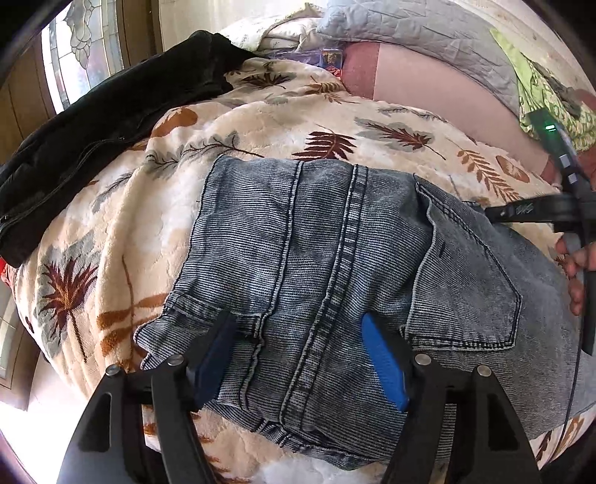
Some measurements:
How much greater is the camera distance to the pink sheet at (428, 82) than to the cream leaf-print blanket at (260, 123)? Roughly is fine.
around 136 millimetres
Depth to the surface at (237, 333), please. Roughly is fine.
around 97 millimetres
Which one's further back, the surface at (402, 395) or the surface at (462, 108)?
the surface at (462, 108)
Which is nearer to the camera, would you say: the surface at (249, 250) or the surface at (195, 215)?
the surface at (249, 250)
